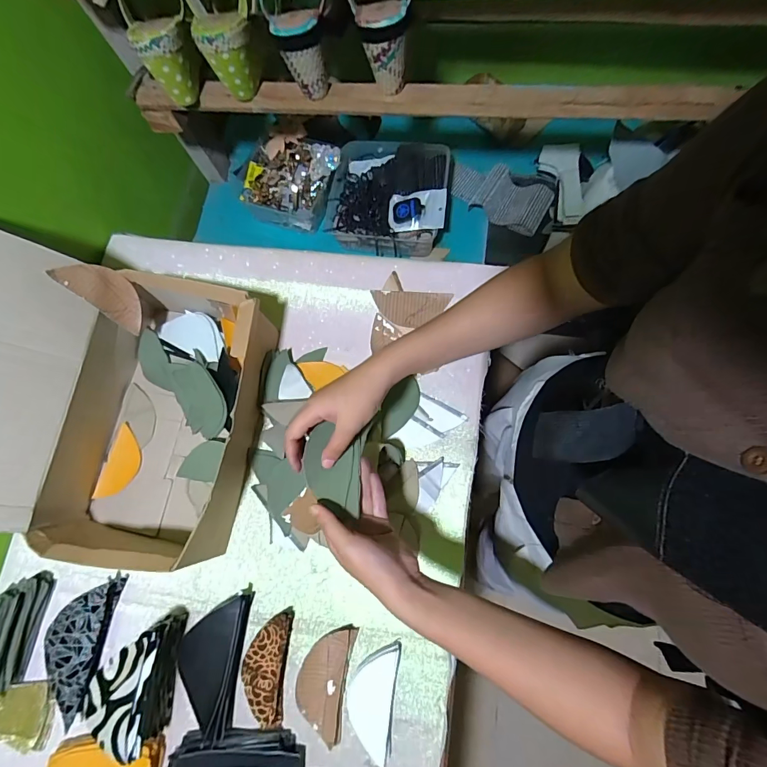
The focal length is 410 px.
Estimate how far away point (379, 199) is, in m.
0.696
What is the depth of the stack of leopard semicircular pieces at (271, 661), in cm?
48.6
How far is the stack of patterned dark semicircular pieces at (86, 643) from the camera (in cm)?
50.7
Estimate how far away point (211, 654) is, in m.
0.476
